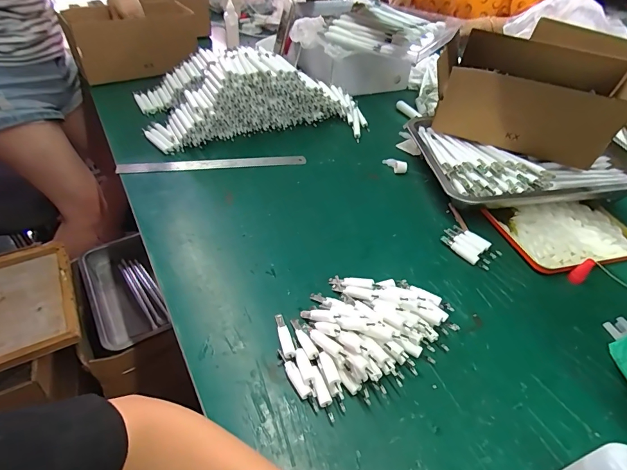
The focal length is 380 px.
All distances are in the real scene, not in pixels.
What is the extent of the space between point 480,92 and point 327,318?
1.491 feet

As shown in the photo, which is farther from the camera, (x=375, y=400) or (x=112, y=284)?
(x=112, y=284)

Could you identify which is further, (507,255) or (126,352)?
(126,352)

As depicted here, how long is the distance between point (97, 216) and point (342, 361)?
3.342 feet

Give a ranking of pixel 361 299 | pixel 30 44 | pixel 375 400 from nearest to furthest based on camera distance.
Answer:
pixel 375 400 < pixel 361 299 < pixel 30 44

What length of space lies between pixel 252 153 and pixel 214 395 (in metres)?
0.461

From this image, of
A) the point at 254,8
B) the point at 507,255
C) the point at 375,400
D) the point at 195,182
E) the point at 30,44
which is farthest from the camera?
the point at 254,8

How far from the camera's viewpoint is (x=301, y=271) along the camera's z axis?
0.513 m

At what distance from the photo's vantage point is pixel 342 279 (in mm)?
492

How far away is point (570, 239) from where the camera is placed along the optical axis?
58.2 centimetres

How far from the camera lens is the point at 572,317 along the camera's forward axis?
485 mm

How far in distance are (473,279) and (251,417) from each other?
340 millimetres

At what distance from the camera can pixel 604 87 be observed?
0.719 meters

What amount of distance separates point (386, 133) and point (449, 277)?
0.397 metres

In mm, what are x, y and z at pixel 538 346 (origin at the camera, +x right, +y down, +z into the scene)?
(269, 133, 454)

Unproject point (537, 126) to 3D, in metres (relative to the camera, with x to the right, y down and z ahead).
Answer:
(0.367, -0.178, 0.623)

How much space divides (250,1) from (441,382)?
1.493 meters

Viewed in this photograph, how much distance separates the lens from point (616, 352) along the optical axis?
444 mm

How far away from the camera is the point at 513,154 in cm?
66.2

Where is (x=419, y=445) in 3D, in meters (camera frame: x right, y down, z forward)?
(0.101, 0.202, 0.363)

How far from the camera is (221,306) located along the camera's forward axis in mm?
467

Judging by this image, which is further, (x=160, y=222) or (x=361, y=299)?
(x=160, y=222)

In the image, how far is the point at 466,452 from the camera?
0.362 m
